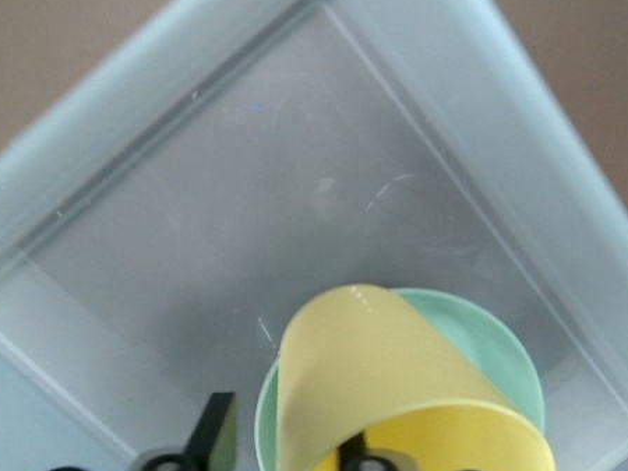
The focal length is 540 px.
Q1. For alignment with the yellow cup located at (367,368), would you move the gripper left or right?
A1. Right, no doubt.

